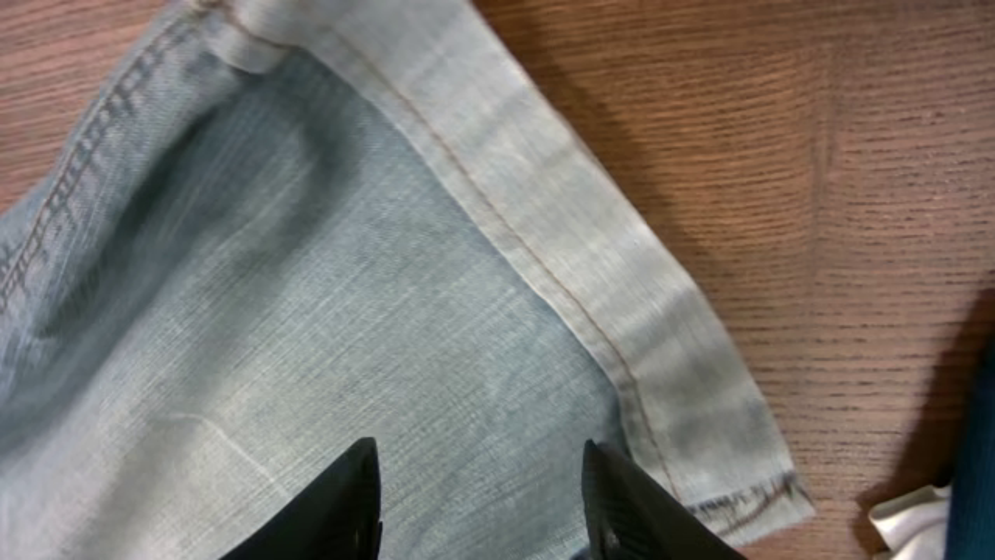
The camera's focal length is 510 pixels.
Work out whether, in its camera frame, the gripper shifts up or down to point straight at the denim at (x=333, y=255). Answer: Up.
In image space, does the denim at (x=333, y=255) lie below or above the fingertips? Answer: Above.
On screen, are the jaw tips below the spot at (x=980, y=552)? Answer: No.
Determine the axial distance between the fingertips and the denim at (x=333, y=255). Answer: 2.9 in.
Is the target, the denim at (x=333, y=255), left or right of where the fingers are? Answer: Left.
